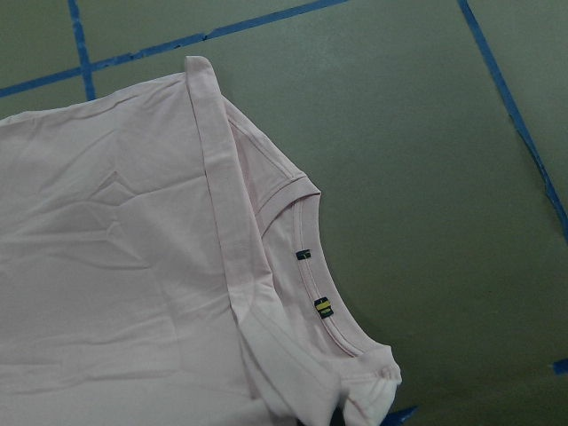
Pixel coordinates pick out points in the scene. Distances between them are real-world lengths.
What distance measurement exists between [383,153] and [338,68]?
0.327ft

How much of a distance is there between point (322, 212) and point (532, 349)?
20.9cm

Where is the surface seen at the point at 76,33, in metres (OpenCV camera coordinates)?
(-0.219, -0.188, 0.431)

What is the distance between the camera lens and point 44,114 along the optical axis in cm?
40.8

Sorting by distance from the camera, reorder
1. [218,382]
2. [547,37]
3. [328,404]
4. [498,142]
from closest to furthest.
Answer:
[328,404] < [218,382] < [498,142] < [547,37]

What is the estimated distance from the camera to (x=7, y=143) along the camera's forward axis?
0.401 m

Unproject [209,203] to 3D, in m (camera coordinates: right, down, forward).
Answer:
(-0.070, -0.007, 0.379)

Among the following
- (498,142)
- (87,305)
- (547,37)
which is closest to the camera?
(87,305)

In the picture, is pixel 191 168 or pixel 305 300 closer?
pixel 305 300

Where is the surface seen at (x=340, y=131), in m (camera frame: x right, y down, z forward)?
(0.053, -0.077, 0.394)

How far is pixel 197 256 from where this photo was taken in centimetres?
36.8

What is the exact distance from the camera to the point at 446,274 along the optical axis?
35.8cm

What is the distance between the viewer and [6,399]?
13.46 inches

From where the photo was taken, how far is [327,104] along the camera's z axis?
1.318 feet

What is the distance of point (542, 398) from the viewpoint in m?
0.332

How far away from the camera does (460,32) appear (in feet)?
1.364

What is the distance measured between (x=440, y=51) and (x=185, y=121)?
0.866 feet

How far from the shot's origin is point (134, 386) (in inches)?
13.31

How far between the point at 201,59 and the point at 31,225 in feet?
0.745

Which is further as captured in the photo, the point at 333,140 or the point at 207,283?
the point at 333,140

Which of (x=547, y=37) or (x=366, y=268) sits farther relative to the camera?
(x=547, y=37)

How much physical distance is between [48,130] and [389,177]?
1.098 ft

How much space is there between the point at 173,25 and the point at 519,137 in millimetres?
362
